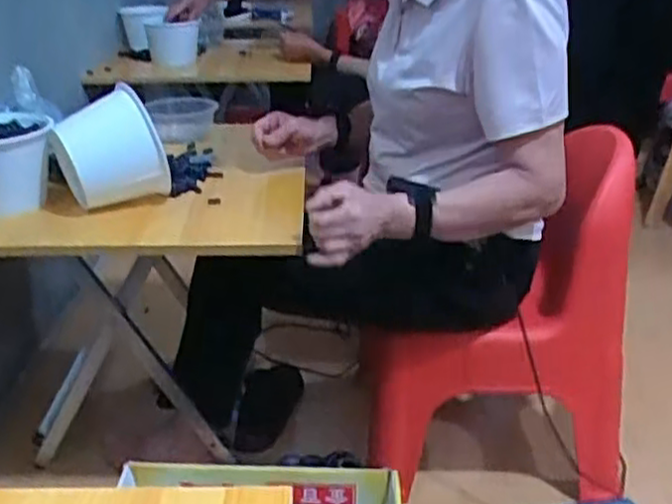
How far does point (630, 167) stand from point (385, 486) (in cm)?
60.5

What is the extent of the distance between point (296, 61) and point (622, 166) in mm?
1013

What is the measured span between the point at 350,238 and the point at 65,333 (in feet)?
2.87

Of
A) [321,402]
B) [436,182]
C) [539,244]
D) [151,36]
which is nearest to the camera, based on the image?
[436,182]

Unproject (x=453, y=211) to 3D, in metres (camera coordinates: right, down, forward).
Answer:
(0.143, -0.049, 0.943)

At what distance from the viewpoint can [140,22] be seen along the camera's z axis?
6.289 ft

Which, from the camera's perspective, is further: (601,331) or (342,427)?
(342,427)

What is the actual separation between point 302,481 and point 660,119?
62.77 inches

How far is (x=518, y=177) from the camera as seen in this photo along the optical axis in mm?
967

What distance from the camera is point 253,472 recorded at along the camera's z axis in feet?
3.40

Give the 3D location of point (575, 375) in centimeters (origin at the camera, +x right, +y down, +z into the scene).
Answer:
(37.3, 19.3, 121.6)

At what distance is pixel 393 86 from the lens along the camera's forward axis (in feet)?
3.27

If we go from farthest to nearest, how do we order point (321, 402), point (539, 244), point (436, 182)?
point (321, 402)
point (539, 244)
point (436, 182)

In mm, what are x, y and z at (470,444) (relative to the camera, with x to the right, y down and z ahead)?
(267, 386, 1541)

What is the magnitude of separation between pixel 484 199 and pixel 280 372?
25.42 inches

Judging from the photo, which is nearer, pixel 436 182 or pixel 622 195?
pixel 436 182

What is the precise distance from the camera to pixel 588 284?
1.14m

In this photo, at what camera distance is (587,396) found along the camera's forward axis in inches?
49.33

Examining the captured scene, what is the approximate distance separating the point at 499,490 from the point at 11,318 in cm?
94.9

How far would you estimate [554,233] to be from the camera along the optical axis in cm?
112.1

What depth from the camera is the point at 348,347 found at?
1.53 metres

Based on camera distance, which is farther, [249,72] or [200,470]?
[249,72]

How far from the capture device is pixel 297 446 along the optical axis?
63.43 inches
